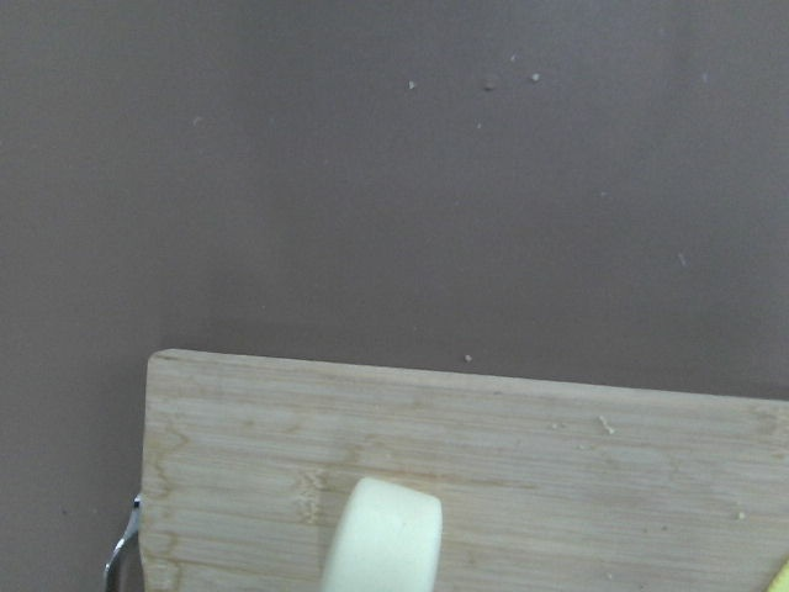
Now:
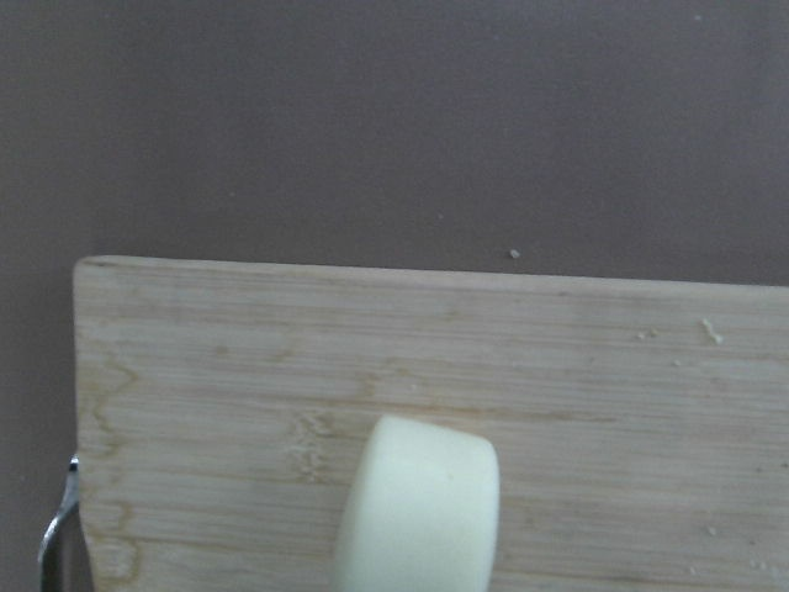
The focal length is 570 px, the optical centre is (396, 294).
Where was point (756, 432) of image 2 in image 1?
[641, 501]
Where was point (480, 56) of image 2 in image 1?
[445, 212]
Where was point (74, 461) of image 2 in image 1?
[137, 500]
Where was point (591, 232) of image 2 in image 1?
[526, 343]
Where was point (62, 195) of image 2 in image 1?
[139, 300]
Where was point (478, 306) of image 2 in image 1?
[436, 398]
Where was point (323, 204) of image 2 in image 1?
[329, 314]
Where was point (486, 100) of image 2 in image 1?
[449, 244]
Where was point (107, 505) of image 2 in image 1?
[160, 534]
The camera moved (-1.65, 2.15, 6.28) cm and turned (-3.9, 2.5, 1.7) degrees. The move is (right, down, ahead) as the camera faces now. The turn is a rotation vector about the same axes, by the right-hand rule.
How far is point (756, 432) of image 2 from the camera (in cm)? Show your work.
Match in image 1: (641, 501)
Lens distortion: small
With the camera's turn undone = (641, 501) rotated by (3.9, -2.5, -1.7) degrees = (612, 448)
Parallax in x = 612 - 756 = -144 px
Pixels from centre = 612 - 396 = 216 px
Depth = (focal length * move right - pixels from centre * move ahead) / parallax = (570 * (-1.65) - 216 * 6.28) / (-144) = (-940.5 - 1356.48) / (-144) = -2296.98 / (-144) = 16.0 cm
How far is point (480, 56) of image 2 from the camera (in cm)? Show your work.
Match in image 1: (445, 212)
Lens distortion: small
With the camera's turn undone = (445, 212) rotated by (3.9, -2.5, -1.7) degrees = (417, 171)
Parallax in y = 171 - 56 = 115 px
Pixels from centre = 171 - 294 = -123 px
Depth = (focal length * move down - pixels from centre * move ahead) / parallax = (570 * 2.15 - (-123) * 6.28) / 115 = (1225.5 - (-772.44)) / 115 = 1997.94 / 115 = 17.4 cm
